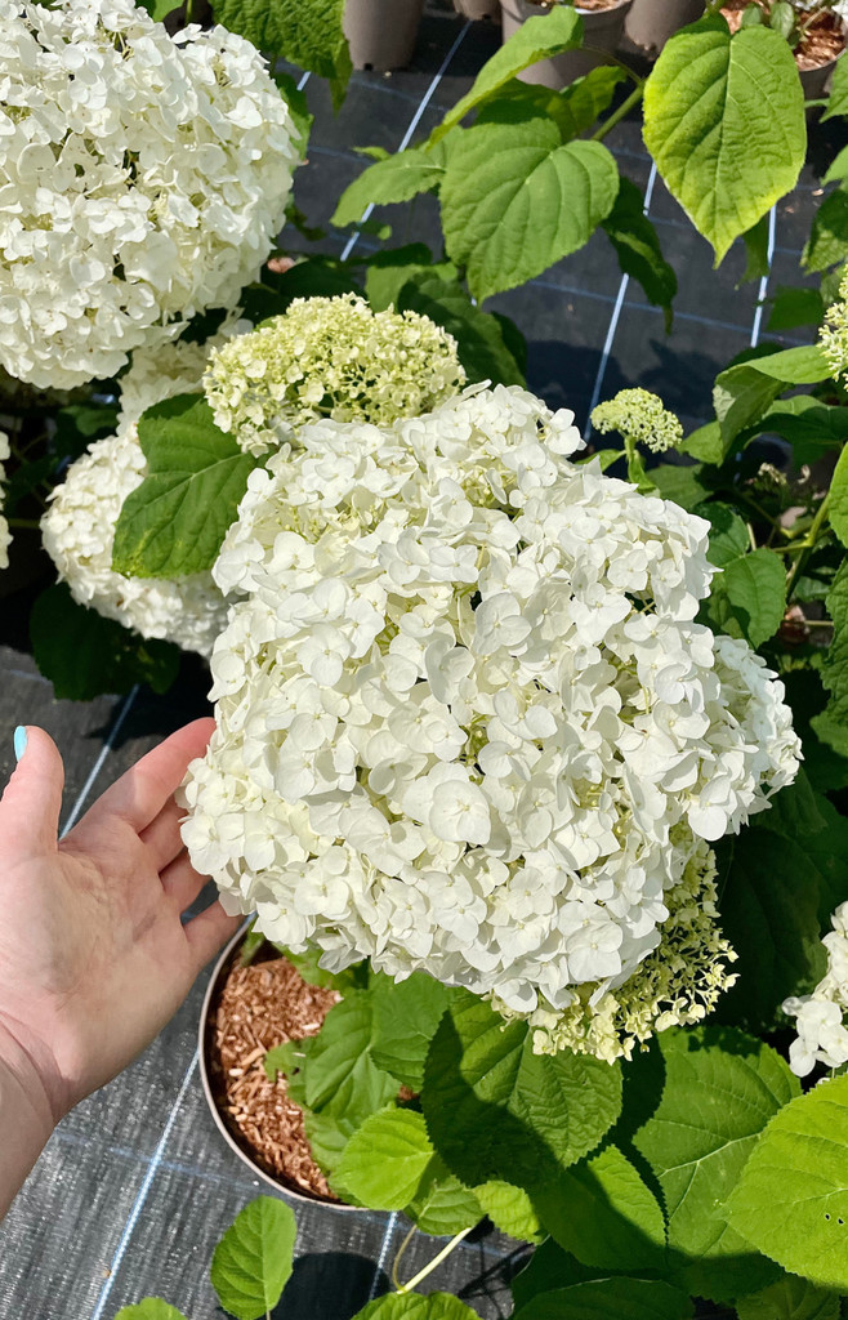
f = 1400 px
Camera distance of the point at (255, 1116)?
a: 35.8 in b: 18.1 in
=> a: 35.8 in
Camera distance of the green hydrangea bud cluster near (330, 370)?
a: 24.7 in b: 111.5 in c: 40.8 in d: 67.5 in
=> a: 24.7 in
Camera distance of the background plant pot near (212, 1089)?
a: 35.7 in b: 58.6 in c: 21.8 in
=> a: 35.7 in
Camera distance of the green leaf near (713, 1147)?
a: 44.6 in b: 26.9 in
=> b: 26.9 in
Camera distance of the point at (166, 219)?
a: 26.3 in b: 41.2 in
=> a: 26.3 in
